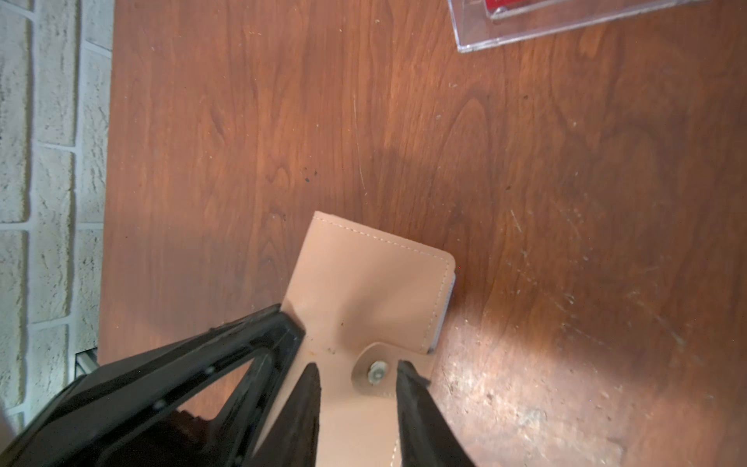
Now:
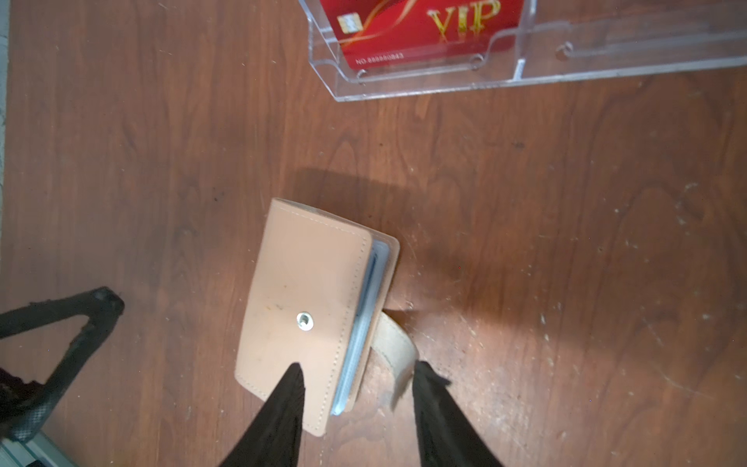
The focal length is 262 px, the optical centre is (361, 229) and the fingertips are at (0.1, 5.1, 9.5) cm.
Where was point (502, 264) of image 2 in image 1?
[735, 246]
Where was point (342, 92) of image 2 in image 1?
[469, 39]
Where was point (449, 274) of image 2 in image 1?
[638, 260]
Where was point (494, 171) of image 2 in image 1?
[721, 112]
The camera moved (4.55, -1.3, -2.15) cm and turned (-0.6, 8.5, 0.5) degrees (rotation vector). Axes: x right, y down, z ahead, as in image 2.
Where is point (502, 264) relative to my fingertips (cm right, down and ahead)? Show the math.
In image 1: (735, 246)
Lens distortion: small
Without the rotation = (735, 246) rotated by (0.6, -8.5, -0.5) degrees = (637, 238)
Disparity in x = 637 - 502 = 135 px
Pixels from centre = 637 - 361 = 276 px
Depth = (focal length * move right - pixels from centre * move ahead) / disparity = (262 * 4.55 - 276 * (-2.15)) / 135 = (1192.1 - (-593.4)) / 135 = 1785.5 / 135 = 13.2 cm
Right of the camera ~ 7.1 cm
Down from the camera ~ 1.6 cm
From the fingertips = (right, down, depth) - fingertips = (7.1, 1.6, 13.2) - (0.1, 5.1, 9.5) = (7.0, -3.5, 3.7) cm
Between the fingers? no
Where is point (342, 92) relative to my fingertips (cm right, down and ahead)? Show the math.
In image 1: (469, 39)
Lens distortion: small
Without the rotation = (469, 39) rotated by (0.6, -8.5, -0.5) degrees = (425, 43)
Disparity in x = 425 - 342 = 83 px
Pixels from centre = 425 - 361 = 64 px
Depth = (focal length * move right - pixels from centre * move ahead) / disparity = (262 * 4.55 - 64 * (-2.15)) / 83 = (1192.1 - (-137.6)) / 83 = 1329.7 / 83 = 16.0 cm
Right of the camera ~ -1.1 cm
Down from the camera ~ -7.8 cm
From the fingertips = (right, down, depth) - fingertips = (-1.1, -7.8, 16.0) - (0.1, 5.1, 9.5) = (-1.2, -12.9, 6.5) cm
Between the fingers? no
